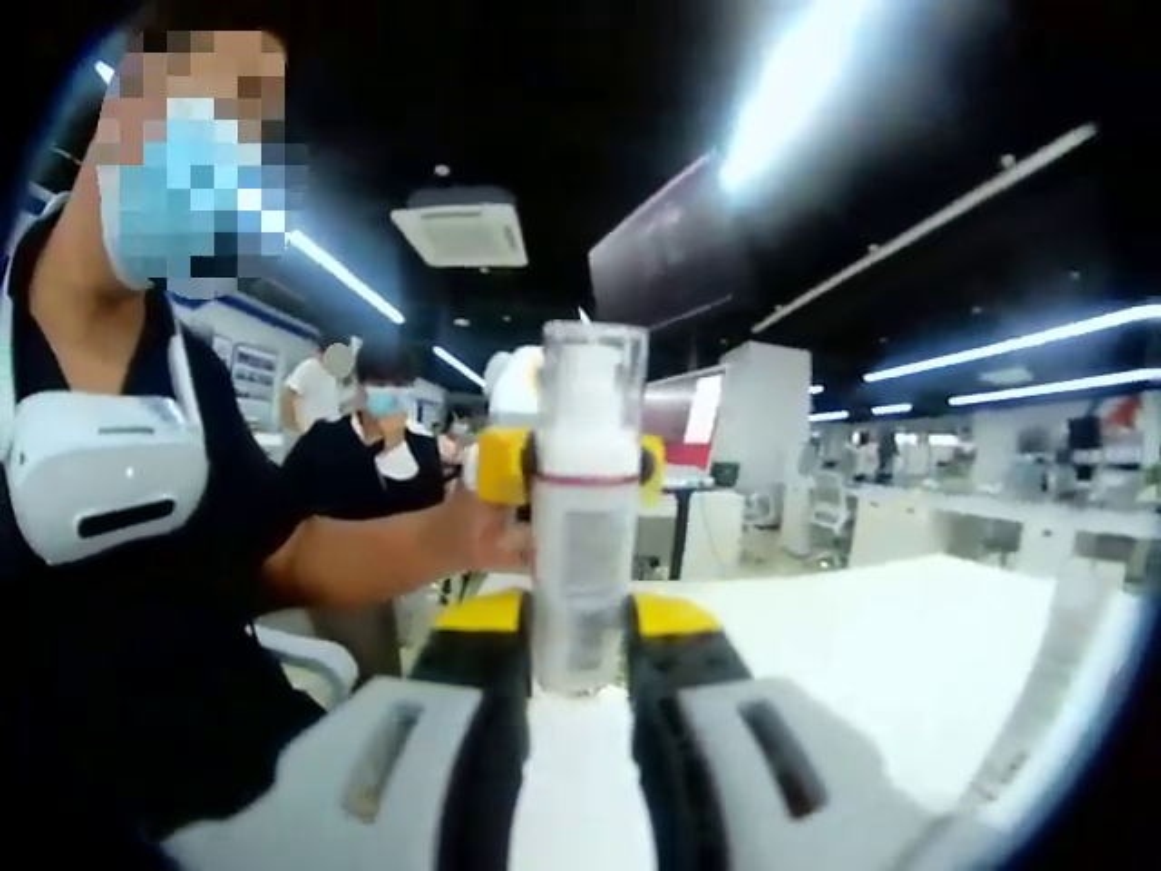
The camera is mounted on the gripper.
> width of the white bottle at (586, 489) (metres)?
Best guess: 0.029 metres.
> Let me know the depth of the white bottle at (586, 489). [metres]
Maybe 0.097 metres.
